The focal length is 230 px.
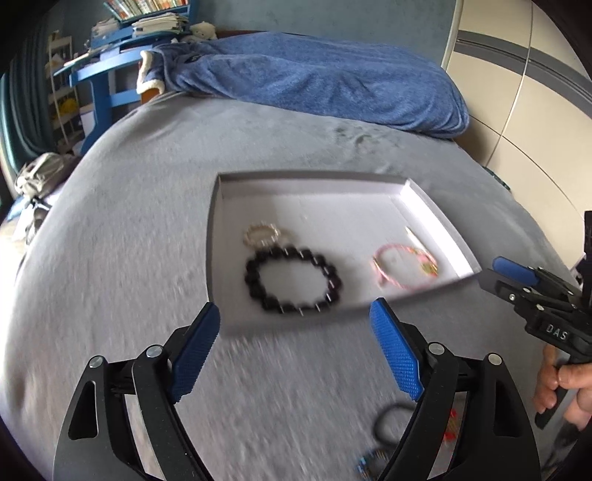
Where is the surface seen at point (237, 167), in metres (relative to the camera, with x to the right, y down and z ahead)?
(-0.094, -0.122, 0.340)

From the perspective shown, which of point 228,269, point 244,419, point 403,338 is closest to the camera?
point 403,338

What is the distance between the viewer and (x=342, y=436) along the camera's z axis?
0.120 metres

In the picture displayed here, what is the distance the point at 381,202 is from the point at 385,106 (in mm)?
653

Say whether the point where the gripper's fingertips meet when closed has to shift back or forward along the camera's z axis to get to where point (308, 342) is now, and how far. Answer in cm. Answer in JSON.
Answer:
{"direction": "forward", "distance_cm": 4.1}

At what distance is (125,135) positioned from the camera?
350 millimetres

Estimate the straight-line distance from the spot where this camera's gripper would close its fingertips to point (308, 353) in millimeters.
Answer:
63

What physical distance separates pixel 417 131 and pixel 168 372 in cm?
102.3

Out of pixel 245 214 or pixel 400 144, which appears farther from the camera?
pixel 400 144

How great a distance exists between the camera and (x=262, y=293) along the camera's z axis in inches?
7.36

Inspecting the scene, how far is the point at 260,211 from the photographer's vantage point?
27.4 cm

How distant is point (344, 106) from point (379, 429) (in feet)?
2.924

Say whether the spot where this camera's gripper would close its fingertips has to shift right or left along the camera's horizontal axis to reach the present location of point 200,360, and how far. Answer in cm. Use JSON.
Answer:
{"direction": "left", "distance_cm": 4.0}

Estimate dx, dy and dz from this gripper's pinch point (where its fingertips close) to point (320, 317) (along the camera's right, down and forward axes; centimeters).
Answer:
(1.8, 1.9, 3.3)

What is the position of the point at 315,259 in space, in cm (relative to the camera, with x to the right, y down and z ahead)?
(1.9, 1.4, 22.0)

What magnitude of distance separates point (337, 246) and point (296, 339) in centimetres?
11.8

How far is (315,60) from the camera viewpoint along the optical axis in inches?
28.66

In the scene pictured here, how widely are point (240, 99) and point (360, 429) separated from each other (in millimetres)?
897

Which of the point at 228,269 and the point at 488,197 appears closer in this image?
the point at 228,269

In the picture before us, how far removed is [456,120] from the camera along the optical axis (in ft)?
2.225

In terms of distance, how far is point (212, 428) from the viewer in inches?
4.43

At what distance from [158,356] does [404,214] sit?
338mm

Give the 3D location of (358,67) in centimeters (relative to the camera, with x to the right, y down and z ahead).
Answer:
(26.1, -74.4, 71.5)

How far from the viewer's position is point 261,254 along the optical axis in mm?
213

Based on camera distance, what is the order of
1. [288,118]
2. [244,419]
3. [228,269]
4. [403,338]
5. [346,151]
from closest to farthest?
[403,338] → [244,419] → [228,269] → [346,151] → [288,118]

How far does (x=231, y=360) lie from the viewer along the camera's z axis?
0.152 metres

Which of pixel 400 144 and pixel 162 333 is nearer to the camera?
pixel 162 333
